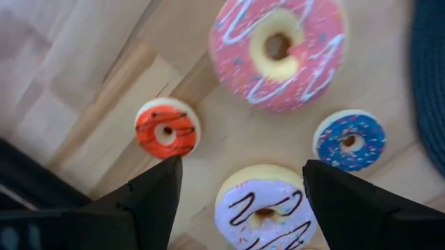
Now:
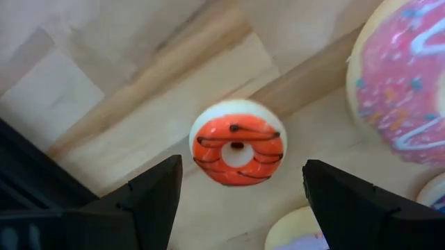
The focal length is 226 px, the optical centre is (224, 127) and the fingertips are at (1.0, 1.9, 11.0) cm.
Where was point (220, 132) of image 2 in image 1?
[147, 119]
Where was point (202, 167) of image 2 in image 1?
[144, 148]
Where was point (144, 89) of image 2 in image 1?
[103, 105]
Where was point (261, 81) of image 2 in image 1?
[173, 84]
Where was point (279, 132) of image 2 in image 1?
[185, 112]
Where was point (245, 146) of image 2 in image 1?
[172, 130]
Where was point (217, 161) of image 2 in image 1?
[152, 141]
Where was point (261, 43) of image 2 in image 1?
[164, 59]
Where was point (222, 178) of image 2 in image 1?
[159, 152]
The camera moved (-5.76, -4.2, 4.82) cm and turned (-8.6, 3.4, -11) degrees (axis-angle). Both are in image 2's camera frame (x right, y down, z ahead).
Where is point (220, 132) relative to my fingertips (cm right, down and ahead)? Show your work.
Same point in image 1: (147, 119)
Lens distortion: small
Without the rotation = (147, 119) rotated by (8.6, -3.4, 11) degrees = (136, 68)
Parallax in x = 136 − 220 = -84 px
Pixels from centre = 136 − 224 = -88 px
Depth = (focal length × move right − pixels from centre × move ahead) ÷ parallax = (226 × (-5.76) − (-88) × 4.82) ÷ (-84) = (-1301.76 − (-424.16)) ÷ (-84) = -877.6 ÷ (-84) = 10.4 cm
Right of the camera = (x − centre x) × depth ÷ focal length = (220 − 224) × 10.4 ÷ 226 = -0.2 cm
Down from the camera = (y − centre y) × depth ÷ focal length = (132 − 127) × 10.4 ÷ 226 = 0.2 cm
From the fingertips = (right, down, depth) − fingertips = (-0.2, 0.2, 10.4) − (1.0, 1.9, 11.0) = (-1.2, -1.7, -0.6) cm
Would the fingertips close on that exact spot? maybe
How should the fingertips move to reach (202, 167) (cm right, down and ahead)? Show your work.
Same point in image 1: (144, 148)
Lens distortion: small
Without the rotation = (144, 148) rotated by (8.6, -3.4, 11) degrees = (129, 97)
Parallax in x = 129 − 202 = -73 px
Pixels from centre = 129 − 224 = -95 px
Depth = (focal length × move right − pixels from centre × move ahead) ÷ parallax = (226 × (-5.76) − (-95) × 4.82) ÷ (-73) = (-1301.76 − (-457.9)) ÷ (-73) = -843.86 ÷ (-73) = 11.6 cm
Right of the camera = (x − centre x) × depth ÷ focal length = (202 − 224) × 11.6 ÷ 226 = -1.1 cm
Down from the camera = (y − centre y) × depth ÷ focal length = (167 − 127) × 11.6 ÷ 226 = 2.1 cm
From the fingertips = (right, down, depth) − fingertips = (-1.1, 2.1, 11.6) − (1.0, 1.9, 11.0) = (-2.1, 0.2, 0.6) cm
Would the fingertips close on that exact spot? maybe
